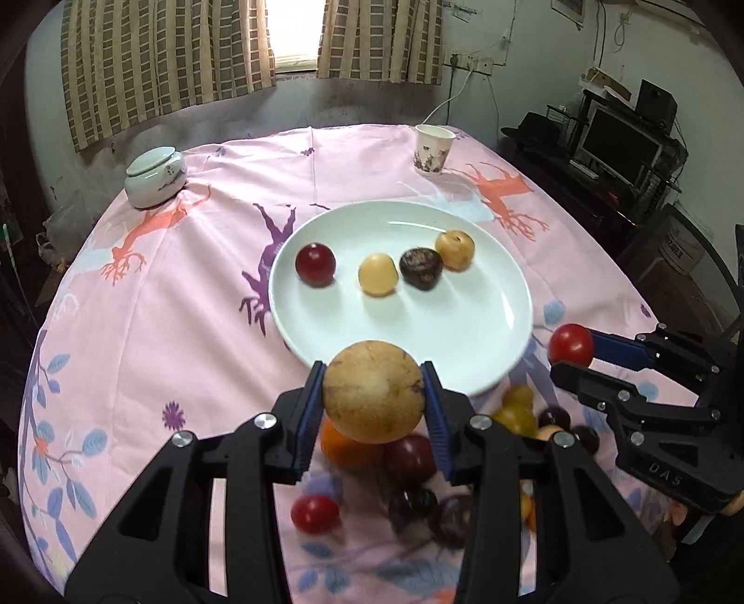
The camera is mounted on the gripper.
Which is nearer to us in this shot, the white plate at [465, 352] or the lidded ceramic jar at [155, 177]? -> The white plate
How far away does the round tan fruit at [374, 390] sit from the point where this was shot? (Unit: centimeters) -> 9.5 cm
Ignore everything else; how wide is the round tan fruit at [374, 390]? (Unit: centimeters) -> 3.7 cm
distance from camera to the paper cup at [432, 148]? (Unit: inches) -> 17.0 in
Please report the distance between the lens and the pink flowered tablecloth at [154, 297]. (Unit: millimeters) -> 263 mm
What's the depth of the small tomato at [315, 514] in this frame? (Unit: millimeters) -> 136 mm
